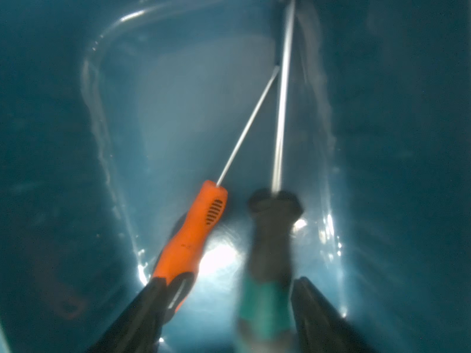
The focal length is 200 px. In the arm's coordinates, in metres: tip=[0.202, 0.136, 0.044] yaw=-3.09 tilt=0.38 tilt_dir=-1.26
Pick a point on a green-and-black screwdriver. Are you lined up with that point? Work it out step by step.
Green-and-black screwdriver: pixel (268, 275)
Spot straight below the gripper: (234, 254)
Error right in the picture ≈ 0.018 m
Error up in the picture ≈ 0.004 m
Picture right, in the arm's axes = (cos(yaw), sin(yaw)) = (cos(-3.09), sin(-3.09)) = (-0.999, -0.052)
Picture up, in the arm's axes = (-sin(yaw), cos(yaw)) = (0.052, -0.999)
Move = error right × picture right + error up × picture up = 0.018 × (-0.999, -0.052) + 0.004 × (0.052, -0.999) = (-0.018, -0.005) m
New position = tip + move = (0.202, 0.136) + (-0.018, -0.005) = (0.184, 0.131) m
Length of the move = √((-0.018)² + (-0.005)²) = 0.019 m
Lined up (within 0.02 m)? 0.019 < 0.02, so yes
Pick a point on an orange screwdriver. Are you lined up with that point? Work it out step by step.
Orange screwdriver: pixel (192, 236)
Spot straight below the gripper: (234, 254)
Error right in the picture ≈ -0.020 m
Error up in the picture ≈ 0.020 m
Picture right, in the arm's axes = (cos(yaw), sin(yaw)) = (cos(-3.09), sin(-3.09)) = (-0.999, -0.052)
Picture up, in the arm's axes = (-sin(yaw), cos(yaw)) = (0.052, -0.999)
Move = error right × picture right + error up × picture up = -0.020 × (-0.999, -0.052) + 0.020 × (0.052, -0.999) = (0.021, -0.019) m
New position = tip + move = (0.202, 0.136) + (0.021, -0.019) = (0.223, 0.117) m
Length of the move = √(0.021² + (-0.019)²) = 0.028 m
Lined up (within 0.02 m)? 0.028 ≥ 0.02, so no
